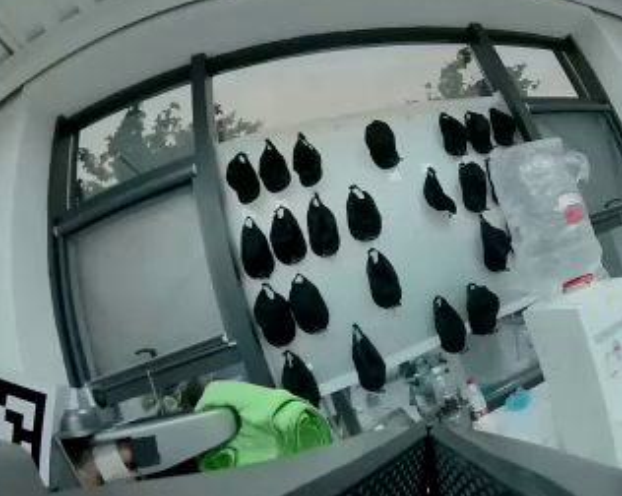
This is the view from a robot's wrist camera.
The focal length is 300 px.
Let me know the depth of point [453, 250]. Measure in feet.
4.2 feet.
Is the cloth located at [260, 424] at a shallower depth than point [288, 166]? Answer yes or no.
Yes.
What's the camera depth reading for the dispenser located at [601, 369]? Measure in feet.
1.6 feet.
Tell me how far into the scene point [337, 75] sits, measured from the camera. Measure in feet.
5.3 feet.
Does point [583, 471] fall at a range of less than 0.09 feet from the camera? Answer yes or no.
No.
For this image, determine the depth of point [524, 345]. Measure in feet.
3.9 feet.
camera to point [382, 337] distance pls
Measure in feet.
4.0 feet.
